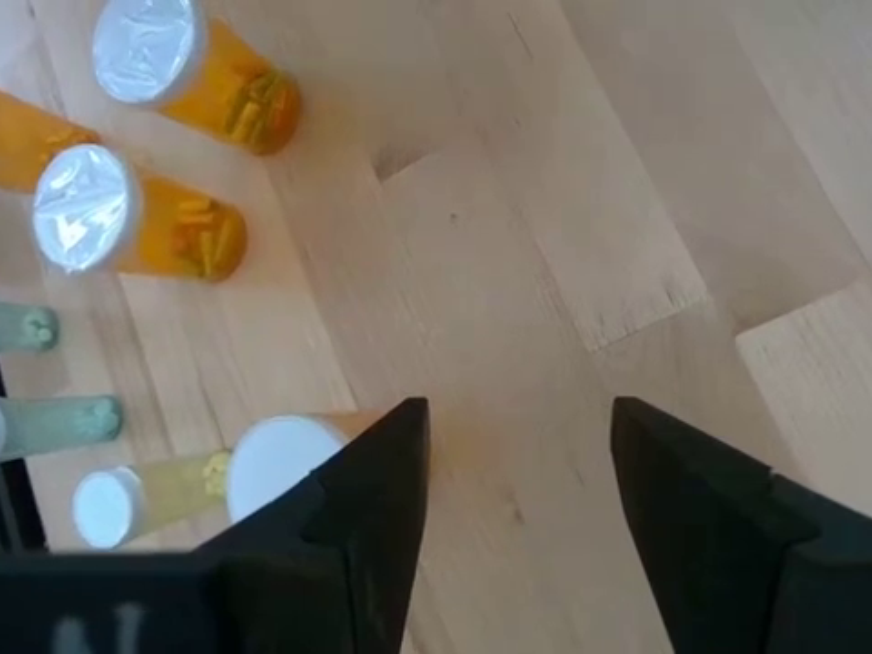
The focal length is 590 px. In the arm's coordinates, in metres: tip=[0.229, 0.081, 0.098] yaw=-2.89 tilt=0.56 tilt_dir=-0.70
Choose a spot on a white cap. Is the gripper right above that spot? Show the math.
White cap: at (289, 444)
Spot straight below the gripper: (606, 406)
Error right in the picture ≈ -0.081 m
Error up in the picture ≈ -0.010 m
Picture right, in the arm's axes = (cos(yaw), sin(yaw)) = (cos(-2.89), sin(-2.89)) = (-0.969, -0.249)
Picture up, in the arm's axes = (-sin(yaw), cos(yaw)) = (0.249, -0.969)
Move = error right * picture right + error up * picture up = -0.081 * (-0.969, -0.249) + (-0.010) * (0.249, -0.969) = (0.076, 0.030) m
Target = tip + move = (0.229, 0.081) + (0.076, 0.030) = (0.305, 0.111) m
Distance to move = sqrt(0.076^2 + 0.030^2) = 0.082 m
Lined up (within 0.02 m)? 0.082 >= 0.02, so no
